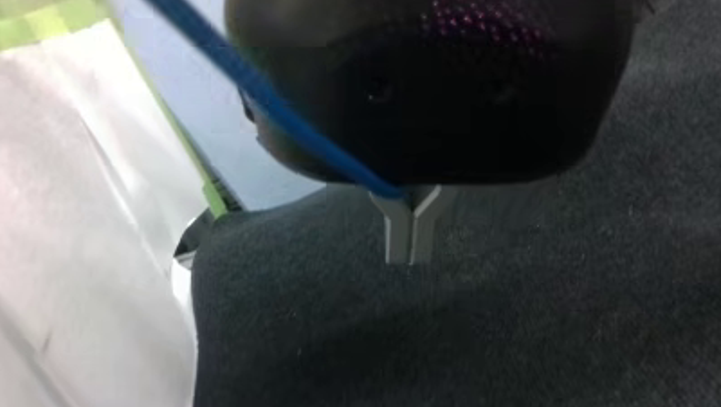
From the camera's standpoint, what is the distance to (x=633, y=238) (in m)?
0.538

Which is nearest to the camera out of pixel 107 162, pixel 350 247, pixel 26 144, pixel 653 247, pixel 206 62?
pixel 26 144

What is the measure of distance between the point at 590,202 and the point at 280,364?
1.235 ft

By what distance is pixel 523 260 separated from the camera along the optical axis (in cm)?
57.5

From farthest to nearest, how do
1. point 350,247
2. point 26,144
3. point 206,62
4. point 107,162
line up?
point 206,62
point 350,247
point 107,162
point 26,144

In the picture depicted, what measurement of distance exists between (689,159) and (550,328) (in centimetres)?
25.5

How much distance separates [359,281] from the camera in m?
0.610

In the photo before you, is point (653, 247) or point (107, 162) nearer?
point (653, 247)

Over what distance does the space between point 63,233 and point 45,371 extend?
13.0 cm

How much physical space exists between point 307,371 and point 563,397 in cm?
25.3

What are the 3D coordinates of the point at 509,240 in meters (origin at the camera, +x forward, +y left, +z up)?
(0.594, -0.162, -0.040)

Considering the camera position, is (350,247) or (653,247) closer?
(653,247)

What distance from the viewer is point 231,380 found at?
1.892 ft

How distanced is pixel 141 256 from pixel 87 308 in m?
0.144

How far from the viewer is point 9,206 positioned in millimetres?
411

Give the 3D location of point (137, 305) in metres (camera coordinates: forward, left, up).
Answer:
(0.536, 0.217, -0.099)

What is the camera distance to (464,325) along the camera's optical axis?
0.544 metres

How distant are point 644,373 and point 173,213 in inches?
21.90

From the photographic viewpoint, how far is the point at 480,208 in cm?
62.3

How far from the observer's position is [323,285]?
0.619 m

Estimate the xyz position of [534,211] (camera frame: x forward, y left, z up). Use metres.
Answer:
(0.607, -0.193, -0.009)

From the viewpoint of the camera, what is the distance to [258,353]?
0.590 metres
